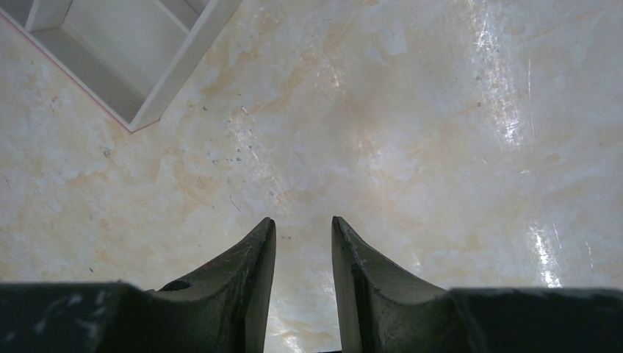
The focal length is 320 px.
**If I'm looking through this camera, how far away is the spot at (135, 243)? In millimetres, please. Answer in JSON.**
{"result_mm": 312}

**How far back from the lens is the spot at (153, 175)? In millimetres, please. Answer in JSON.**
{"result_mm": 265}

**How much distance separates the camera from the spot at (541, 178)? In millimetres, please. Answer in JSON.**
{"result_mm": 190}

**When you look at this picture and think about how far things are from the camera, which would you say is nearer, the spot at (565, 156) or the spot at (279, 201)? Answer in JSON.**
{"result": "spot at (565, 156)"}

